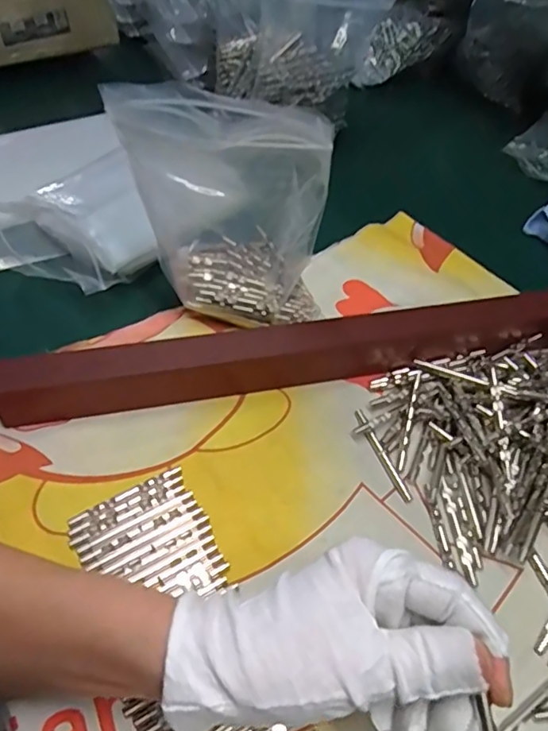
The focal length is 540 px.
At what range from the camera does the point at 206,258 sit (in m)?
0.408

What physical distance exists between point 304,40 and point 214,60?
0.113m

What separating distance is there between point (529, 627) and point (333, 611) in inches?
5.94

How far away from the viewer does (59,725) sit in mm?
248

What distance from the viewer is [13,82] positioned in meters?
0.632

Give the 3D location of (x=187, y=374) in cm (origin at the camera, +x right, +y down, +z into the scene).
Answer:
(-5.5, 0.6, 34.5)

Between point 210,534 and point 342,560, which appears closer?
point 342,560

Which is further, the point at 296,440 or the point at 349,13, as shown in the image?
the point at 349,13

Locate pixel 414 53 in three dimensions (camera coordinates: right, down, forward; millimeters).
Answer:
(168, -372, 647)

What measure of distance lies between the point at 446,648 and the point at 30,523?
229mm

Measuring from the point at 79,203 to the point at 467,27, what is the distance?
0.497m

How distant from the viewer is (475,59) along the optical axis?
2.042 ft

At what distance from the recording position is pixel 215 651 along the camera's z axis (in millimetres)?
196

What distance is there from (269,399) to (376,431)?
7.4 cm

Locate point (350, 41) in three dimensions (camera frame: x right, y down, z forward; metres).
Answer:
(0.071, -0.299, 0.501)

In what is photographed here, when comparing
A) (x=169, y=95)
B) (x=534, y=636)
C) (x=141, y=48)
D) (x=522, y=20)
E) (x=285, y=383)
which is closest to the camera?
(x=534, y=636)

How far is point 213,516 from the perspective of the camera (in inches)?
12.29

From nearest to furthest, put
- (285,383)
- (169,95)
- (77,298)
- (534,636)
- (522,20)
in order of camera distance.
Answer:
(534,636) → (169,95) → (285,383) → (77,298) → (522,20)

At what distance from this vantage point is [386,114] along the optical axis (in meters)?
0.683

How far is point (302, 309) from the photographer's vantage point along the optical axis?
0.399 m

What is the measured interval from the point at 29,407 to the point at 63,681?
16.4 centimetres

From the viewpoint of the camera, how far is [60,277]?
1.356 feet

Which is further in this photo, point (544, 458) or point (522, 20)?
point (522, 20)
